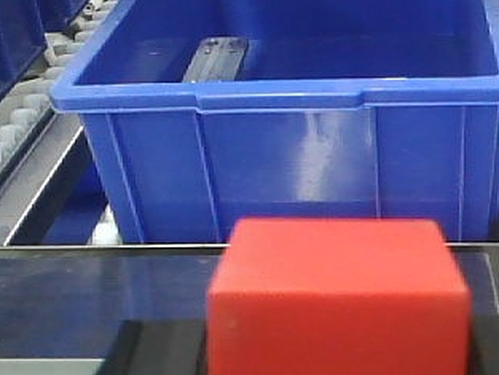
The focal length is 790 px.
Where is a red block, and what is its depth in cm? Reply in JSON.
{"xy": [340, 316], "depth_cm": 9.4}
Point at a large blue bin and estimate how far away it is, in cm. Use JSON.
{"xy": [372, 96], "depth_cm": 56.0}
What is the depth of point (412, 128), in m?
0.584
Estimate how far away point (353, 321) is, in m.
0.095
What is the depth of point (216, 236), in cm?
65.9
